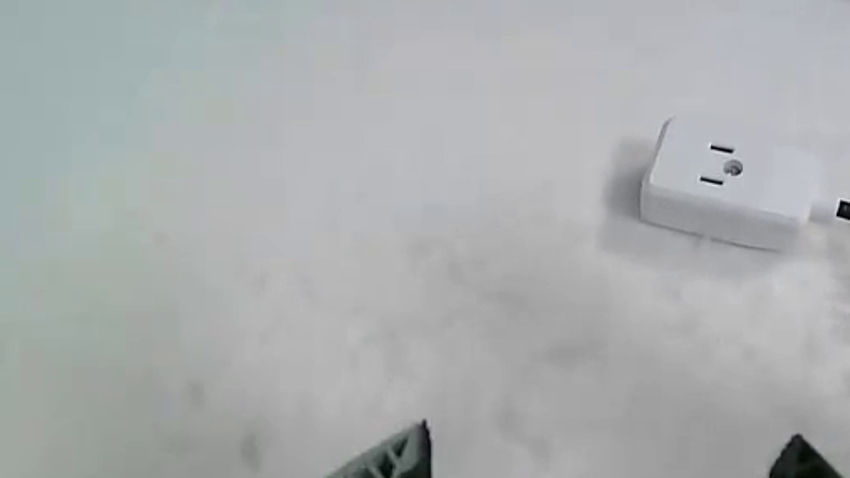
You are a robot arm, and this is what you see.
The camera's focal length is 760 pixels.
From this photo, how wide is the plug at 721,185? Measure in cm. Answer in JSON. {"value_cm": 3.3}
